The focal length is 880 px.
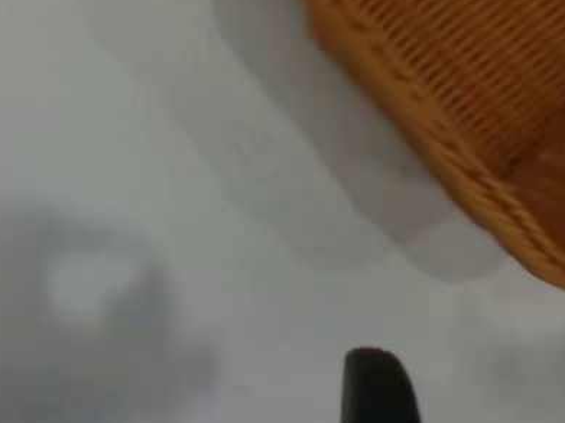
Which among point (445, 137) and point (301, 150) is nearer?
point (445, 137)

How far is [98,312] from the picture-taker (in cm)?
39.3

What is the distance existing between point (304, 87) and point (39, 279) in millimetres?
153

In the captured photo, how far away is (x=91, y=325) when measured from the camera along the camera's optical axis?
1.285 ft

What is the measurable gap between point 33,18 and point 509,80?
0.232 m

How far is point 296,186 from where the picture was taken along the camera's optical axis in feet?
1.389

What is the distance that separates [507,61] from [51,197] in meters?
0.233

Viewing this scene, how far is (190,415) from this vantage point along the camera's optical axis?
1.324ft

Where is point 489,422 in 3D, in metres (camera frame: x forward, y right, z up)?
(0.448, 0.102, -0.105)

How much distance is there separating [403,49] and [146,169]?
0.139 metres

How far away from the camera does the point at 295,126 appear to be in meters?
0.424

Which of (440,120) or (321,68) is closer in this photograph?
(440,120)

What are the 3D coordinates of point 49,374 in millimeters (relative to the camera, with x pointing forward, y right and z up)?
(385, -102, -72)

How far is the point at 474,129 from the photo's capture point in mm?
445

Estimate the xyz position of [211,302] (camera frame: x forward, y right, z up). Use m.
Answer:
(0.408, -0.033, -0.042)

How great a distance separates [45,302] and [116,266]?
0.114 ft

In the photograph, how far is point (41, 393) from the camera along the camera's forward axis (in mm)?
384

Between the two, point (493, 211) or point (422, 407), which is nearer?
point (493, 211)

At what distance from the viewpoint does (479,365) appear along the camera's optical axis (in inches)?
17.63

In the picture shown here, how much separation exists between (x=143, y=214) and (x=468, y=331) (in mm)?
172

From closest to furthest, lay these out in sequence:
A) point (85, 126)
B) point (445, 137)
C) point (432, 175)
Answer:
point (445, 137)
point (85, 126)
point (432, 175)

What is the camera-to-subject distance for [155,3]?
16.02 inches

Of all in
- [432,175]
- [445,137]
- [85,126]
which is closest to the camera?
[445,137]
